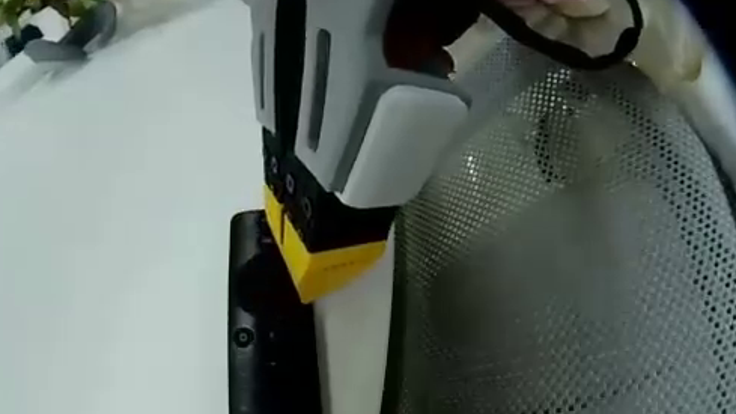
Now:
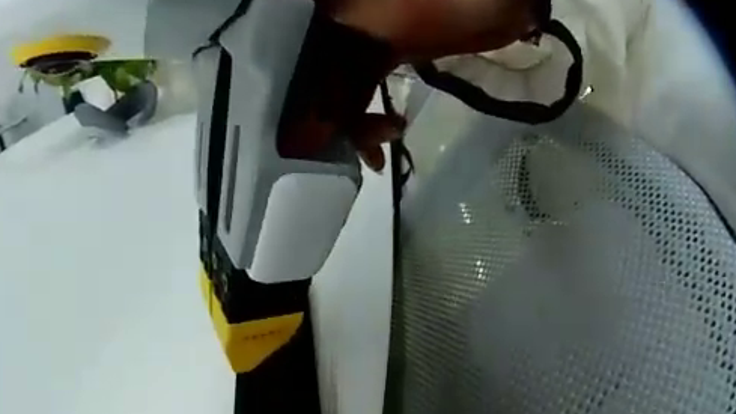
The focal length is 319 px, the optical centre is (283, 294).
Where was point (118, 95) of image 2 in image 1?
[72, 22]
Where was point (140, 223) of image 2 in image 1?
[104, 172]
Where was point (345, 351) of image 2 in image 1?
[344, 326]
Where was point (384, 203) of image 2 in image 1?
hidden
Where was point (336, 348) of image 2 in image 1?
[334, 323]
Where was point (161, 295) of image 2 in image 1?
[135, 266]
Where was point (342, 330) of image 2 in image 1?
[340, 300]
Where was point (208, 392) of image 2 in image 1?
[200, 383]
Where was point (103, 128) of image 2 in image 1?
[58, 60]
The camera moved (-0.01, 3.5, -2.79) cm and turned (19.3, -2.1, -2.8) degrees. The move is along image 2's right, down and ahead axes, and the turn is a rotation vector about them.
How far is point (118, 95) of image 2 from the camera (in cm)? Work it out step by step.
Same point in image 1: (72, 22)
Lens distortion: too large to triangulate
Estimated depth ≈ 49.6 cm
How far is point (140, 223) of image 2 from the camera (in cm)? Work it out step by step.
Same point in image 1: (104, 172)
Lens distortion: too large to triangulate
Estimated depth ≈ 25.1 cm
